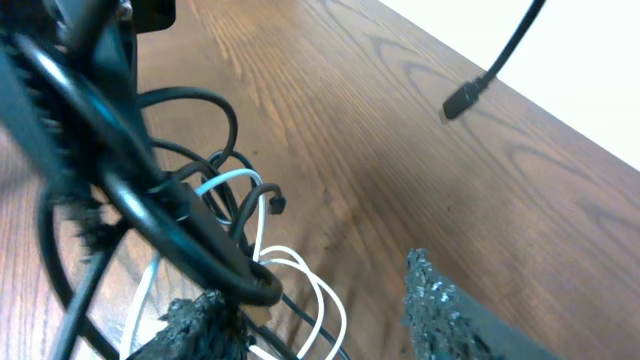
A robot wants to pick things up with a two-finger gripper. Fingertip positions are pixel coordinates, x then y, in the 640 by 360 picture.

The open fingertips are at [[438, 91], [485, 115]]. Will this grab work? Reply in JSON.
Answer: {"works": true}

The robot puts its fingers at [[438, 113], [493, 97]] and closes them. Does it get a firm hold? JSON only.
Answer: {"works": true}

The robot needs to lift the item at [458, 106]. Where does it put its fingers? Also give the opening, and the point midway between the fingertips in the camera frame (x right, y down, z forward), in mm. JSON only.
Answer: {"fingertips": [[445, 92], [481, 111]], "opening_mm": 48, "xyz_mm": [173, -91, 384]}

